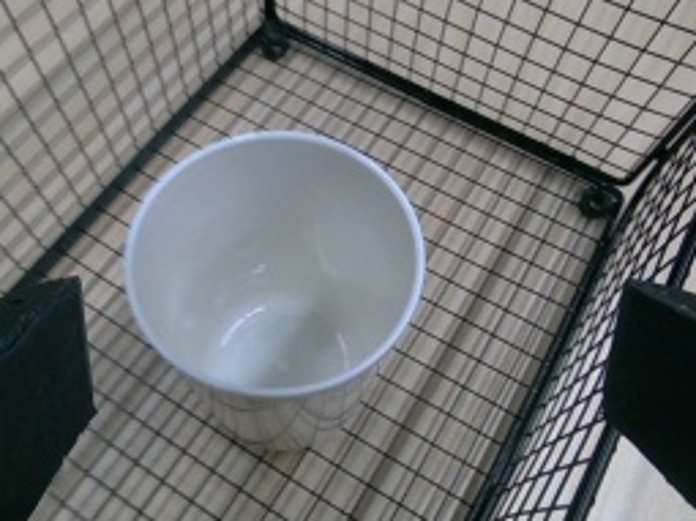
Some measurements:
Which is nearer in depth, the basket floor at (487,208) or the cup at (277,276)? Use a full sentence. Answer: Looking at the basket floor at (487,208) and the cup at (277,276), the camera sits closer to the cup.
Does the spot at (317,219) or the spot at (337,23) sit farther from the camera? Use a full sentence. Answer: Given the spot at (317,219) and the spot at (337,23), the farther one from the lens is the spot at (337,23).
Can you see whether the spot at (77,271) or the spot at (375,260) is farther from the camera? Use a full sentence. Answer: For the spot at (77,271) versus the spot at (375,260), the deeper object is the spot at (77,271).
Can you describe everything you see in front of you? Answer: I see an empty white cup standing inside a black wire basket, viewed from above. Beneath the mesh is a beige surface with darker stripes or shadows. Two dark gripper fingers show at the left and right edges of my view.
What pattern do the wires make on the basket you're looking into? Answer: The thin black wires cross to form a grid.
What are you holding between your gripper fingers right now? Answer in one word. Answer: Nothing
